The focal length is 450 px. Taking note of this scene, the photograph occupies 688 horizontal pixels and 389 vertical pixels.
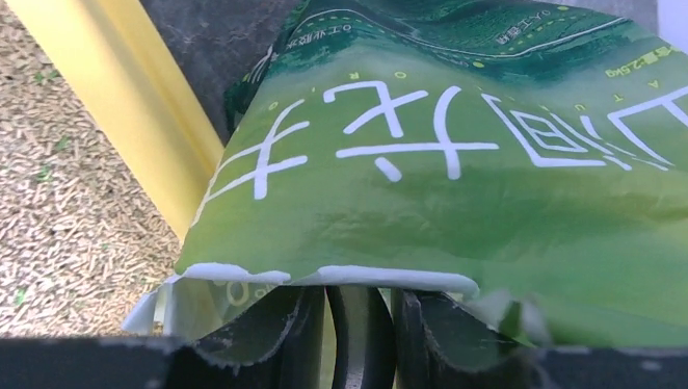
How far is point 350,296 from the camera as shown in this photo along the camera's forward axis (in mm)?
114

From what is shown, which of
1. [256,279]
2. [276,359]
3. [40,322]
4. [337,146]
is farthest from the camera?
[40,322]

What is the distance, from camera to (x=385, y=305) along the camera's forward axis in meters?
0.116

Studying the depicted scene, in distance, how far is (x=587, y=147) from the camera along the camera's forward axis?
0.424 feet

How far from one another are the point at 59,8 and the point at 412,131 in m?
0.094

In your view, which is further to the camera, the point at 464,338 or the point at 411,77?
the point at 411,77

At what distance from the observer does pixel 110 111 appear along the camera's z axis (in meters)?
0.125

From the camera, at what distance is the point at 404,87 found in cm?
14.0

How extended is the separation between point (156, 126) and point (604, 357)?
13.1cm

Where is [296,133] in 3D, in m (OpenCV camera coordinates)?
(-0.013, -0.017, 0.128)

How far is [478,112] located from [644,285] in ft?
0.208

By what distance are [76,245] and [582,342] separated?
0.842 feet

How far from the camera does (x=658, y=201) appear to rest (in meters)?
0.112

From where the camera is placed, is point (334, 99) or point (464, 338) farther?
point (334, 99)

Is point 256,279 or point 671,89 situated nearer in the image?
point 256,279

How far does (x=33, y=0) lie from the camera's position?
111mm

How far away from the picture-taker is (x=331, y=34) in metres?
0.169

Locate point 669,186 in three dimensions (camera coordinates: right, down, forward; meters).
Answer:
(0.087, -0.002, 0.115)

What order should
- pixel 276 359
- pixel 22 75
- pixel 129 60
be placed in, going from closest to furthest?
pixel 276 359 < pixel 129 60 < pixel 22 75

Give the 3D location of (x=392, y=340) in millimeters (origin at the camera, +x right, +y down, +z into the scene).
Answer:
(12, 37, 113)

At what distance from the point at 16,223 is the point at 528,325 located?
0.251 metres

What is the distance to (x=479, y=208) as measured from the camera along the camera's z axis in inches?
4.30
